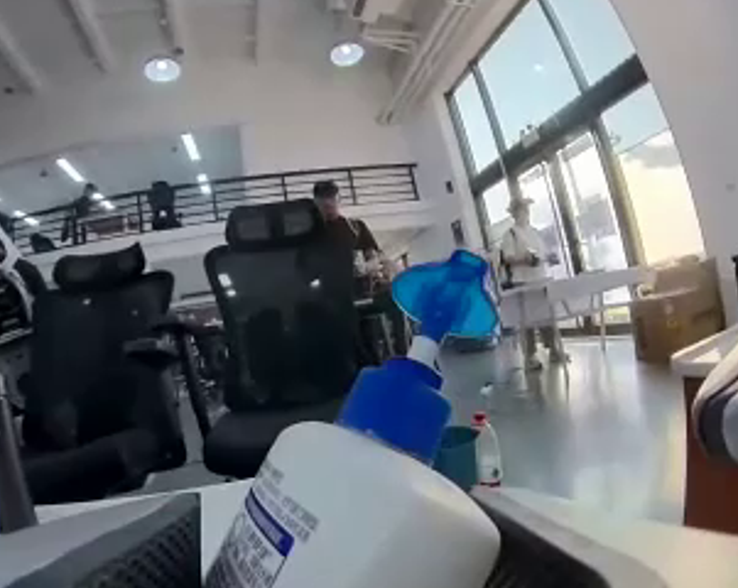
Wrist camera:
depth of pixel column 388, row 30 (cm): 563.7
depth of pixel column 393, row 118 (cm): 714.3
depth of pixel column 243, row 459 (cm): 67.3
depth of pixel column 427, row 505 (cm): 6.0
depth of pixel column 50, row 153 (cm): 493.6
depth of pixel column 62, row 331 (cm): 98.0
